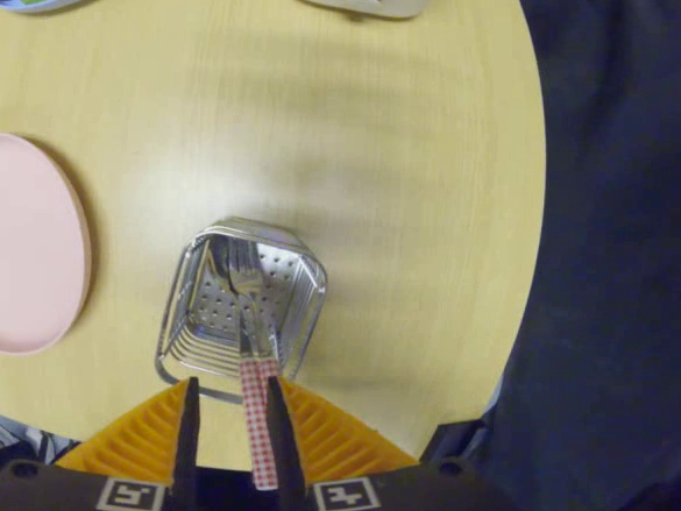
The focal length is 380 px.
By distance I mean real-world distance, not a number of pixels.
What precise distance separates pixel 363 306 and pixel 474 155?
175mm

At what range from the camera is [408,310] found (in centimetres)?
31.3

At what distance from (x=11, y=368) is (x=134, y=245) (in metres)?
0.210

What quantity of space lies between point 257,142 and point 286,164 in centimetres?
2.9

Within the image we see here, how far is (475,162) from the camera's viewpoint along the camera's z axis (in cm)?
30.6

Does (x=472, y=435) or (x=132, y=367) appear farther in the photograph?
(x=472, y=435)

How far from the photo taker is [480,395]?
1.139ft

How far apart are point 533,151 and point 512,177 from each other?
0.043 m

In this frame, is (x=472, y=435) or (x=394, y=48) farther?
(x=472, y=435)

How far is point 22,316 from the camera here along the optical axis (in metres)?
0.234

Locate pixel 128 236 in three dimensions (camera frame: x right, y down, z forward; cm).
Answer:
(-16.0, -1.5, 25.3)

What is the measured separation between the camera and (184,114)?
24.6 cm

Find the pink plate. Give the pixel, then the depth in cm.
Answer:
(0, 241), 22.0 cm

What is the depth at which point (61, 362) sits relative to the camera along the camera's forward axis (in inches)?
10.04

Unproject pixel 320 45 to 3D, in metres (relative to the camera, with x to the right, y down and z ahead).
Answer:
(-0.005, -0.192, 0.259)

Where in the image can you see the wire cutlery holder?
[228,307]

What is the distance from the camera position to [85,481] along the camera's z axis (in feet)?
0.180

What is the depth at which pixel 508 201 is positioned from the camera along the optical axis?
319 millimetres

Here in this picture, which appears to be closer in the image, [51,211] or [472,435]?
[51,211]
